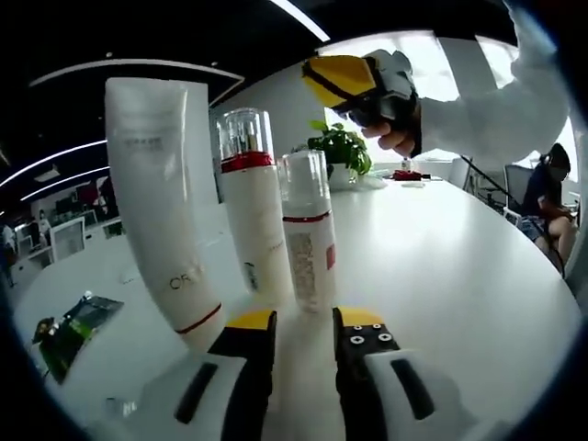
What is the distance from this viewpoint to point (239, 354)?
0.214 ft

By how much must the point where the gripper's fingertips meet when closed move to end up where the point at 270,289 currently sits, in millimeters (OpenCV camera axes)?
(-21, 10, 37)

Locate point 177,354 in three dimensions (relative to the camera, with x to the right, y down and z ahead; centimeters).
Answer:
(-9.0, 10.0, 9.9)

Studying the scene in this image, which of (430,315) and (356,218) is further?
(356,218)

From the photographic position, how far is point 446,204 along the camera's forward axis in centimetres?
41.5

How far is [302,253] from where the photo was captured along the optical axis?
4.92 inches

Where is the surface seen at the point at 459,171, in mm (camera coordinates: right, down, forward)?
(905, -275, 773)

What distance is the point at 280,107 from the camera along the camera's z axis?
2518mm

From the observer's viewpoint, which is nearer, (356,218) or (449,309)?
(449,309)

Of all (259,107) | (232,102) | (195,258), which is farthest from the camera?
(232,102)

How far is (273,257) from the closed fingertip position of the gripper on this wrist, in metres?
0.043

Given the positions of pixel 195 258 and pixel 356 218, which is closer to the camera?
pixel 195 258

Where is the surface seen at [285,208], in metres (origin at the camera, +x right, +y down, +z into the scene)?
(-0.008, -0.008, 0.125)

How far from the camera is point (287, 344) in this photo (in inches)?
4.51

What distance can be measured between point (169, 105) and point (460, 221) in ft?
1.461

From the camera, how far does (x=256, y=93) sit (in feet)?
8.721

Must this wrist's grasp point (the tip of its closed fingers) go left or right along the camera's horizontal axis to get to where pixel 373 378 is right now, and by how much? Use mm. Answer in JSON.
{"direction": "right", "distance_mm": 27}

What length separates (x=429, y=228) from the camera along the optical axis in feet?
0.917

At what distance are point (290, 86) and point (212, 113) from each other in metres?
1.869

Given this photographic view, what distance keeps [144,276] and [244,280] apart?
0.102 meters

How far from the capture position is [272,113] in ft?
8.531

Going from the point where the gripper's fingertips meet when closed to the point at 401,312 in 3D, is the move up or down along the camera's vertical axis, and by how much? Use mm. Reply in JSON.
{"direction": "down", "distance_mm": 22}

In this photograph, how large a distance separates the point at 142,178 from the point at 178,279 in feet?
0.189

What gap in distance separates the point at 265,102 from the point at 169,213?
3.172m

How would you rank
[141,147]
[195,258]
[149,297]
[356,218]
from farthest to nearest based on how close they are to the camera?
1. [356,218]
2. [149,297]
3. [195,258]
4. [141,147]

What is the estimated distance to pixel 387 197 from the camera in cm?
60.6

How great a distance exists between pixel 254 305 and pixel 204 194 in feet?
8.973
